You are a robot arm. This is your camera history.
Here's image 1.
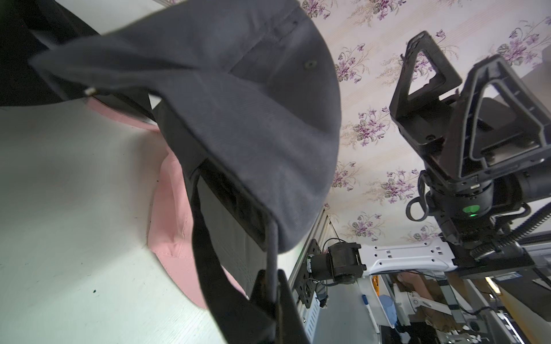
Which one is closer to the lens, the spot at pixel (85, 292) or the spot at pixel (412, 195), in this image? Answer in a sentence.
The closer one is the spot at pixel (85, 292).
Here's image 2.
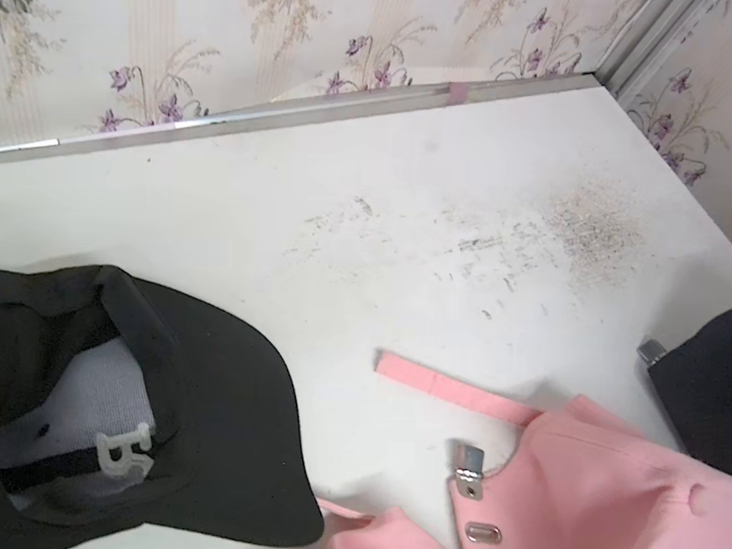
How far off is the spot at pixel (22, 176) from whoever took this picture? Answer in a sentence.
Its depth is about 40.7 cm.
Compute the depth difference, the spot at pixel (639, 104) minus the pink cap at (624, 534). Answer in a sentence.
It's 44.4 cm farther away.
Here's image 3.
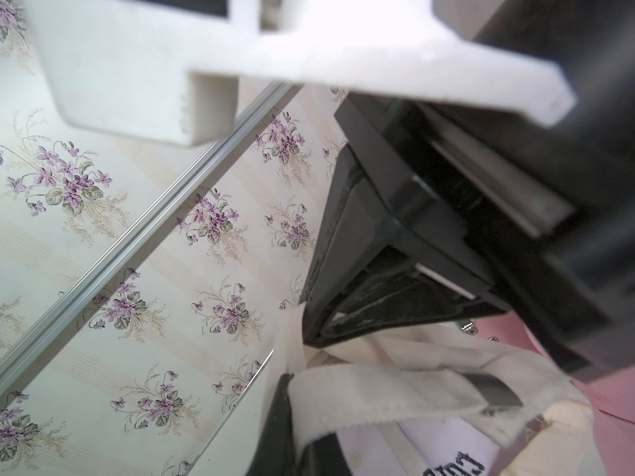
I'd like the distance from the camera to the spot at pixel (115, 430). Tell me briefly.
48.3 cm.
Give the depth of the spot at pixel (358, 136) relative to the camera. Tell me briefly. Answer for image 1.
Close to 73.2 cm.
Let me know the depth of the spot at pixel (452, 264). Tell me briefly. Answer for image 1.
Roughly 41.1 cm from the viewpoint.
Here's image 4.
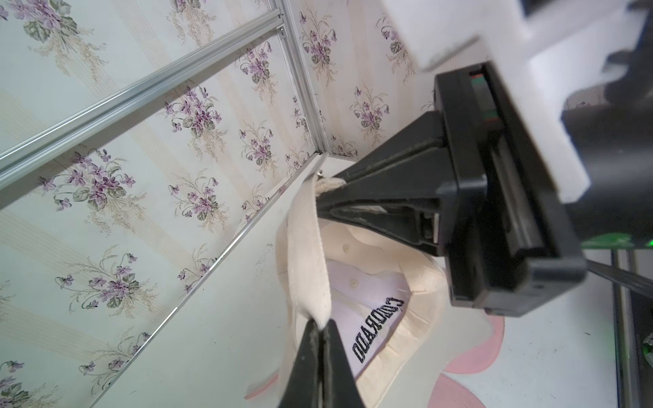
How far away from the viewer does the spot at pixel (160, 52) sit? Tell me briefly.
45.0 cm from the camera.
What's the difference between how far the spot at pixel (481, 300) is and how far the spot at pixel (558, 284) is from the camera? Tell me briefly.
About 2.9 cm.
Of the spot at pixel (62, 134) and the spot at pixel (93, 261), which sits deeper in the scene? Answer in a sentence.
The spot at pixel (93, 261) lies farther out.
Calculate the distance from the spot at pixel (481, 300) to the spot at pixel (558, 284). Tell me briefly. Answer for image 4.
Best guess: 3.3 cm.
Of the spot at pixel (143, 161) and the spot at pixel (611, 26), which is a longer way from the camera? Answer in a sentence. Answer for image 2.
That would be the spot at pixel (611, 26).
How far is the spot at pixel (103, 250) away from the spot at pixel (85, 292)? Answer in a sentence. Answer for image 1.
It comes to 4.0 cm.
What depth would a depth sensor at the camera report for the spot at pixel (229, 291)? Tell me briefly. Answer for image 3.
Around 58.3 cm.
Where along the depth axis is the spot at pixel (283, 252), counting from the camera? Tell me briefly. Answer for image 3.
Somewhere near 65.1 cm.
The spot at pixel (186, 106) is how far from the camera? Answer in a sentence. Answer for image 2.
Its depth is about 51.3 cm.
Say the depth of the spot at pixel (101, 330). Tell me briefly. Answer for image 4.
Roughly 46.9 cm.
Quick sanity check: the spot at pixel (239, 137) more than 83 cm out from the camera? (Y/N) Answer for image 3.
N
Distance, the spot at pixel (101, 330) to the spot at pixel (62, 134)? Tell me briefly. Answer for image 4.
~37.2 cm
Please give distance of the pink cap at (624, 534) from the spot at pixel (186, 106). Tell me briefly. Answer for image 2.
Around 45.0 cm, point to point.
